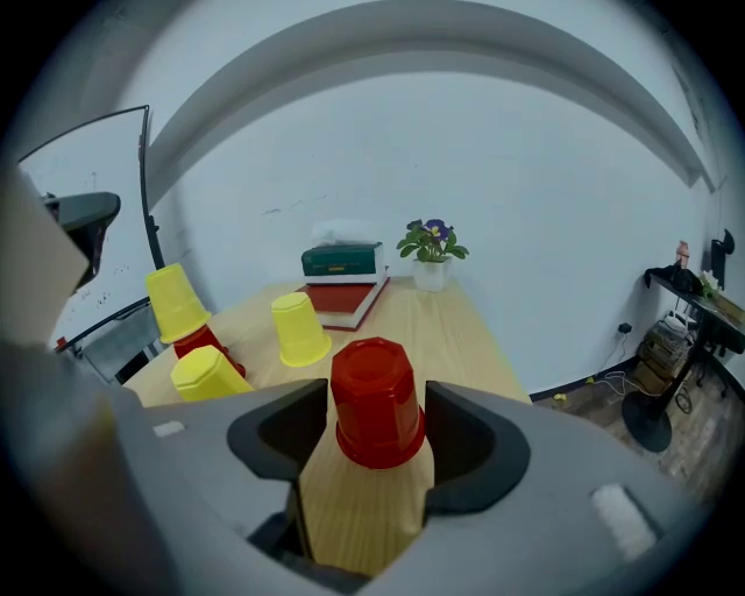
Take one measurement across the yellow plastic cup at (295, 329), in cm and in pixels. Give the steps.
Actual span ≈ 5.3 cm
Edge pixels: (278, 336), (319, 322)
Span in the image = √((319 - 278)² + (336 - 322)²) = 43 px
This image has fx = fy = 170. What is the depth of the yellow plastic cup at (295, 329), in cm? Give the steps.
Depth = focal length · actual span / span in the image = 170 · 5.3 / 43 = 21.0 cm
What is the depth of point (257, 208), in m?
0.486
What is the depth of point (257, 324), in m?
0.310
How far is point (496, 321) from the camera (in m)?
0.526
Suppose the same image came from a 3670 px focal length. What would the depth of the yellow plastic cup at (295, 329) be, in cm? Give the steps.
Depth = focal length · actual span / span in the image = 3670 · 5.3 / 43 = 452.3 cm
